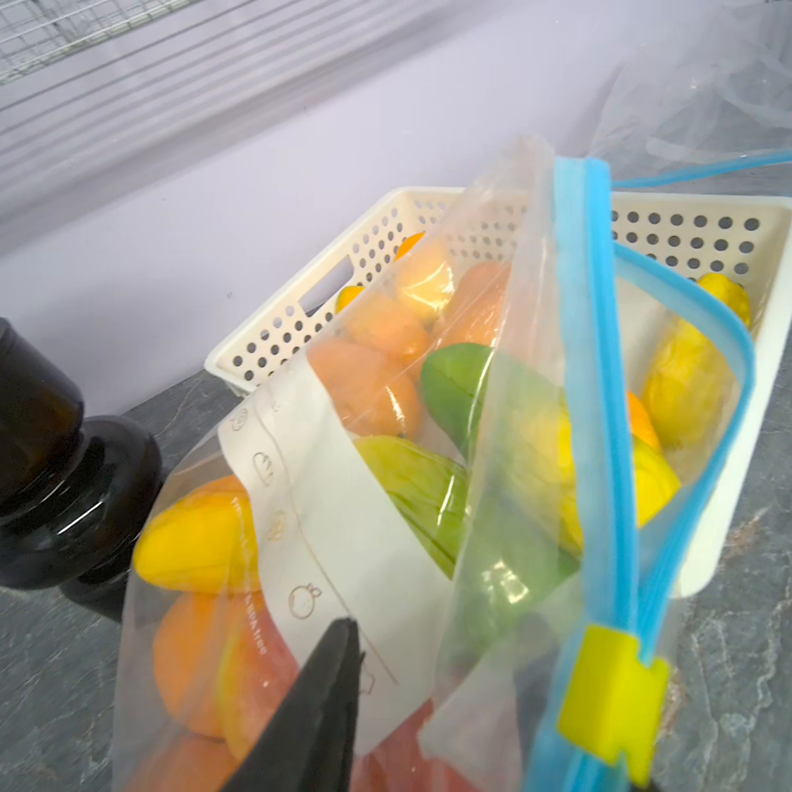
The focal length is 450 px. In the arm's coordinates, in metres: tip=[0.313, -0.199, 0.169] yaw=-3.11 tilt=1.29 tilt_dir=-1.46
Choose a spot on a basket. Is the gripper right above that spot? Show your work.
Basket: pixel (736, 235)
Where the gripper would land: (523, 772)
Gap right in the picture ≈ 0.193 m
Gap up in the picture ≈ 0.250 m
Picture right, in the arm's axes = (cos(yaw), sin(yaw)) = (cos(-3.11), sin(-3.11)) = (-1.000, -0.032)
Picture up, in the arm's axes = (-sin(yaw), cos(yaw)) = (0.032, -1.000)
Move = gap right · picture right + gap up · picture up = 0.193 · (-1.000, -0.032) + 0.250 · (0.032, -1.000) = (-0.185, -0.256) m
Target = tip + move = (0.313, -0.199) + (-0.185, -0.256) = (0.128, -0.455) m
Length of the move = √((-0.185)² + (-0.256)²) = 0.316 m
Lined up (within 0.02 m)? 0.316 ≥ 0.02, so no
